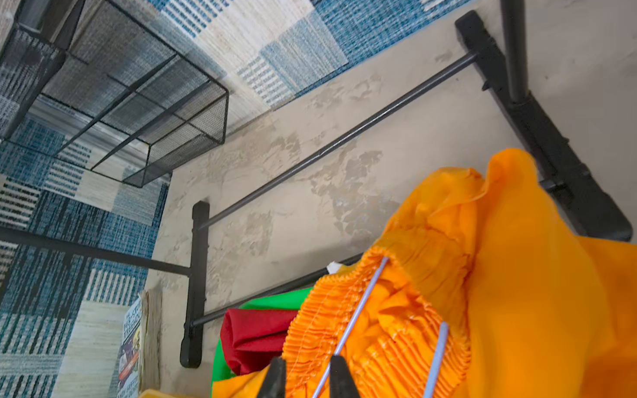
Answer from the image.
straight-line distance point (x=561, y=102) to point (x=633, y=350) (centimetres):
26.0
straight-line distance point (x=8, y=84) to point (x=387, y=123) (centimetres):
56.4
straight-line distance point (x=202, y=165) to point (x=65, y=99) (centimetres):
30.9
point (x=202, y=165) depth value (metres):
0.749
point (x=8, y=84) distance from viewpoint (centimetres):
41.9
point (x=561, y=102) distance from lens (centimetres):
32.2
